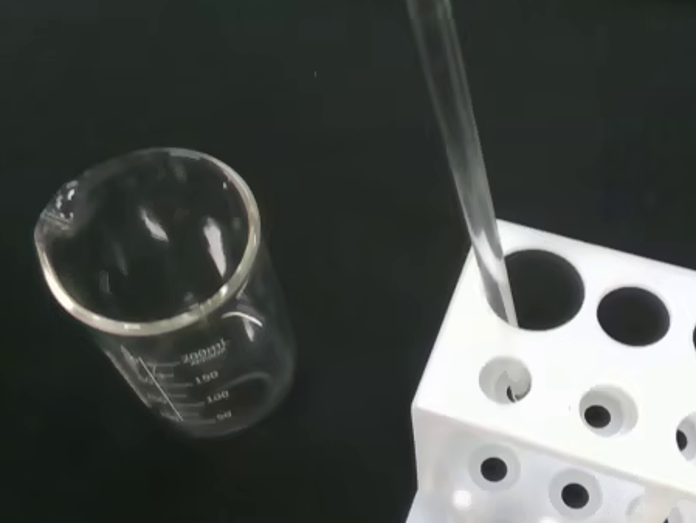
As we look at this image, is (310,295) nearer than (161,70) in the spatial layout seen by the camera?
Yes

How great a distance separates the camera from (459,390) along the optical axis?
27.2 centimetres

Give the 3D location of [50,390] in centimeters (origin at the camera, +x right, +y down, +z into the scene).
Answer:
(-11.7, 5.1, 38.2)

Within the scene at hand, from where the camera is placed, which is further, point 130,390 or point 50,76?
point 50,76

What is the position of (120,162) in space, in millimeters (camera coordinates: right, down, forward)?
(-74, -32, 318)

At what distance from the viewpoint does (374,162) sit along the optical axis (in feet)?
1.404

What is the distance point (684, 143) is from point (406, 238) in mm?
132

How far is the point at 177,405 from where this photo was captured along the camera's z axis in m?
0.336

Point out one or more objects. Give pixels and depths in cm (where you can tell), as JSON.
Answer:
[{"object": "empty glass beaker", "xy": [172, 294]}, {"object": "white test tube rack", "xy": [676, 463], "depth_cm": 25.5}, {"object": "thin glass rod", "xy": [456, 107]}]

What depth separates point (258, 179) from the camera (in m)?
0.428

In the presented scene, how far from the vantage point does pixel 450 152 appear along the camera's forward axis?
22.2 cm

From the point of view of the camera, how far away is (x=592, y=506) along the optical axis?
1.094 feet

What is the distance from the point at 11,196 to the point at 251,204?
178 mm

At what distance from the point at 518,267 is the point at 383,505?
4.28 inches

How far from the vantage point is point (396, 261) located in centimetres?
40.0

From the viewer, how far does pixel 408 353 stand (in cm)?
37.7

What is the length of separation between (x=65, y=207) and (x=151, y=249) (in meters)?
0.037

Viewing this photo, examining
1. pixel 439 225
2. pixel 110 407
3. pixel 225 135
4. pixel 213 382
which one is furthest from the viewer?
pixel 225 135
